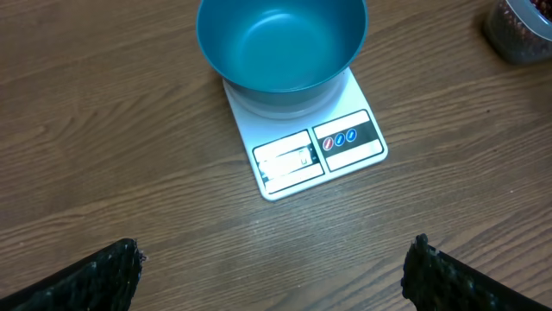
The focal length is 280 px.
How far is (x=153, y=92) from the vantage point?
0.370m

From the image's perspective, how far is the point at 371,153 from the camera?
315 millimetres

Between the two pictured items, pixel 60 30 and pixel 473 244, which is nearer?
pixel 473 244

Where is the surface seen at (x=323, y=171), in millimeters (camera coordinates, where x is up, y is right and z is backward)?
(-17, 52, -311)

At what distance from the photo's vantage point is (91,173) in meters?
0.339

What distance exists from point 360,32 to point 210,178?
0.224m

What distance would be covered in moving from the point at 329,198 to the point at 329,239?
4.5cm

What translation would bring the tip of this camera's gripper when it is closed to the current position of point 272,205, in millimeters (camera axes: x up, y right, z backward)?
(-22, -5, -223)

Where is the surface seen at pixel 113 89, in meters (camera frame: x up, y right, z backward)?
(0.089, -0.220, -0.374)

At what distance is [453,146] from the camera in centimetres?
32.9

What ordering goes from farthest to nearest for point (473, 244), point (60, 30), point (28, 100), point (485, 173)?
1. point (60, 30)
2. point (28, 100)
3. point (485, 173)
4. point (473, 244)

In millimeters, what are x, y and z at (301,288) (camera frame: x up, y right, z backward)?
(-138, 25, -291)

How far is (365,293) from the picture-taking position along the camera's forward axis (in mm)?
287

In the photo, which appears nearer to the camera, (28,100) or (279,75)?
(279,75)

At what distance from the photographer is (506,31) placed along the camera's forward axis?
33.2 centimetres

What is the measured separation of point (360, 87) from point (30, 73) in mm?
453

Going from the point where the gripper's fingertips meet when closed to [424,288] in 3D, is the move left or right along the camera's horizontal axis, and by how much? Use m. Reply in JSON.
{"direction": "right", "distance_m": 0.046}

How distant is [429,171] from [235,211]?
0.226 metres

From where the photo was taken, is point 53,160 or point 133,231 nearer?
point 133,231

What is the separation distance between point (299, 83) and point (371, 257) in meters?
0.205

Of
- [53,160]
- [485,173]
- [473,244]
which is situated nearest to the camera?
[473,244]

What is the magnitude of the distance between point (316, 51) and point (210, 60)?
130mm

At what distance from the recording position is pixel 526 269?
0.287m

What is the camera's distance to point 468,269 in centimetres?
7.2

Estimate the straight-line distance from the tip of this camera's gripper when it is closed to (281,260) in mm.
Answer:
219

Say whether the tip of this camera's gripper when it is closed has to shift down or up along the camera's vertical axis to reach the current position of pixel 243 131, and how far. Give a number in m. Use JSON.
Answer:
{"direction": "up", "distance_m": 0.061}

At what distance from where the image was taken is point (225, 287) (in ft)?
0.965
